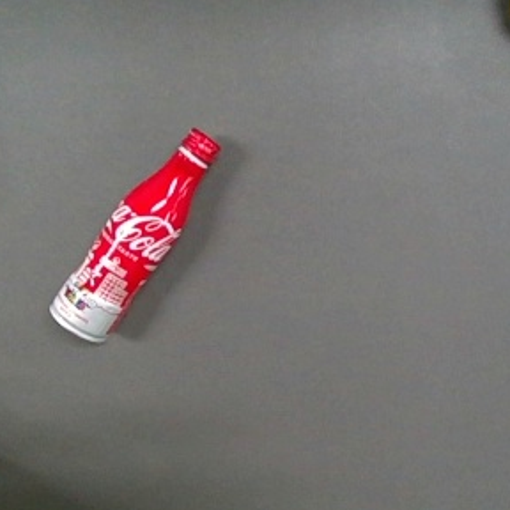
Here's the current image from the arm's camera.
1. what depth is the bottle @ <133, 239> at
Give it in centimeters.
around 52.2 cm
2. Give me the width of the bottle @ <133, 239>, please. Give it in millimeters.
around 51 mm
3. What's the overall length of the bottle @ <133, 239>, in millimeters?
around 189 mm
